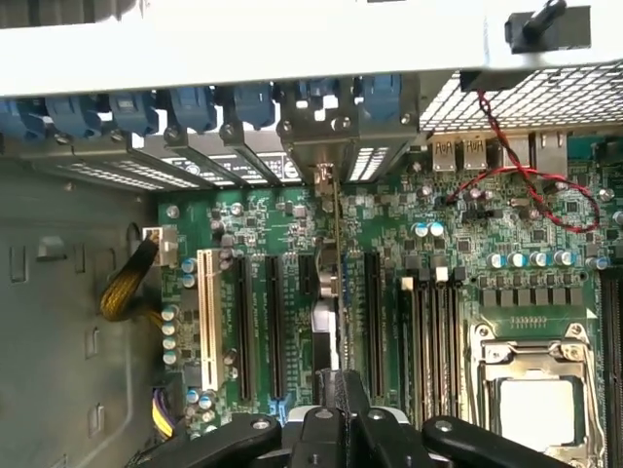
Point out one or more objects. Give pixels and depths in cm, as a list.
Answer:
- gpu [329,284]: 17.6 cm
- motherboard [467,244]: 23.8 cm

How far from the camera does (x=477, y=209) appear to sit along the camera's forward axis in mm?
236

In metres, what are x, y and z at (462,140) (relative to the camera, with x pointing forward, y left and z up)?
(0.217, -0.086, 0.055)

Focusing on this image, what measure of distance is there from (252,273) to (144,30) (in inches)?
6.66

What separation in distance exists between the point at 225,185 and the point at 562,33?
0.629 ft

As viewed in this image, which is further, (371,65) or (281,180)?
(281,180)

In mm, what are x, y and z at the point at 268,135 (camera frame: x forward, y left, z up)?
(140, 16, 38)

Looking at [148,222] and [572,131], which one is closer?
[572,131]

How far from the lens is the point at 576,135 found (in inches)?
8.47

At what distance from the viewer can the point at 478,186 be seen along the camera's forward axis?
0.235 m

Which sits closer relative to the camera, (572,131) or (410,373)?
(572,131)

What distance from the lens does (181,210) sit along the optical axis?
247 millimetres

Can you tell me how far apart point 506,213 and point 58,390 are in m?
0.256

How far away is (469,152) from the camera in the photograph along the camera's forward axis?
0.727 feet

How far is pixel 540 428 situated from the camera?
0.229 meters

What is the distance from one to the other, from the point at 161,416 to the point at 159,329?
5.9 cm

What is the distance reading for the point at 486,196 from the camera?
8.93 inches

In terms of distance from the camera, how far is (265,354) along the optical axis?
24.4 cm
